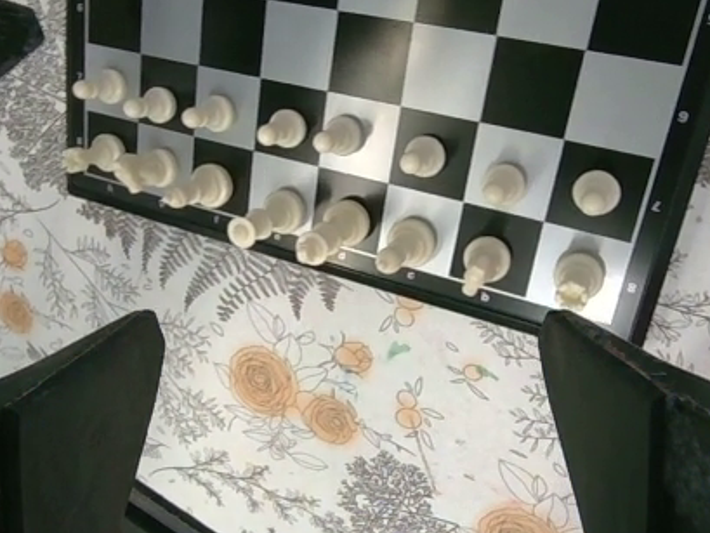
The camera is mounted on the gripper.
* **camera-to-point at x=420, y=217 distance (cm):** 27.5
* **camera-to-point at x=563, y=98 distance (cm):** 24.0
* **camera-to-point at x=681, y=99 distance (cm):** 22.5
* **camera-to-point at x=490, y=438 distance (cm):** 31.3
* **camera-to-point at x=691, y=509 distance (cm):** 8.5
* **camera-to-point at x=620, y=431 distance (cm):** 10.8
